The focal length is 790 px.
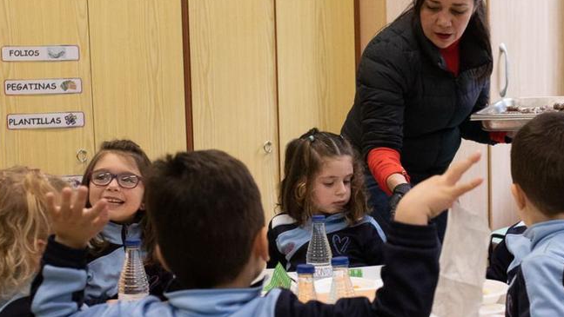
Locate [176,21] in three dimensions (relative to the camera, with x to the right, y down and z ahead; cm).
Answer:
(-47, -61, 353)

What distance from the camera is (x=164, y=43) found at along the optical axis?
3.51 m

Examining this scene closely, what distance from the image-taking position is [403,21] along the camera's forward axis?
2555 millimetres

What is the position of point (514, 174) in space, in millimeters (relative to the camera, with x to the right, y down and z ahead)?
(469, 32, 1565)

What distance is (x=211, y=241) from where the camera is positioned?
3.74 feet

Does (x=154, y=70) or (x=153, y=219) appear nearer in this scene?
(x=153, y=219)

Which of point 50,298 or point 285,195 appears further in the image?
point 285,195

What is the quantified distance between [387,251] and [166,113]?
2561 millimetres

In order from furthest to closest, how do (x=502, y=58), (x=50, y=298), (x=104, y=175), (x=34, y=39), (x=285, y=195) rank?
1. (x=502, y=58)
2. (x=34, y=39)
3. (x=285, y=195)
4. (x=104, y=175)
5. (x=50, y=298)

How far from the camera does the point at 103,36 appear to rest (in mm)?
3412

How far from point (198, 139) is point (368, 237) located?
1.32 meters

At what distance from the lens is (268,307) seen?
111 centimetres

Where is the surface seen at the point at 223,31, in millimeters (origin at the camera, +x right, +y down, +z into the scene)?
(-269, -583, 3619)

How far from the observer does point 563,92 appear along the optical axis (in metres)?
4.30

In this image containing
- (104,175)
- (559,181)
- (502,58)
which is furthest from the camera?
(502,58)

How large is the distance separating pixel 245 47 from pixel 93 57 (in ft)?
2.26

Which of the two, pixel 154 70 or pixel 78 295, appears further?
pixel 154 70

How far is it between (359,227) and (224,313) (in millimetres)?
1459

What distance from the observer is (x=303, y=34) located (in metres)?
3.78

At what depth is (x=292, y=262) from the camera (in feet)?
8.16

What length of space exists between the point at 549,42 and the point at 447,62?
193 centimetres

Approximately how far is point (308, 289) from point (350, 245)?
78 centimetres

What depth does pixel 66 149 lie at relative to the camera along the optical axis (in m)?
3.38
